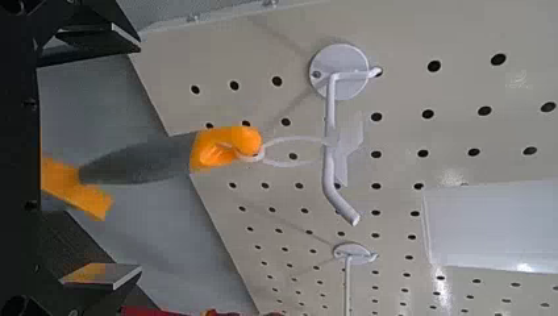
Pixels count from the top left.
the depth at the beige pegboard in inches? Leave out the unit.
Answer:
6.0
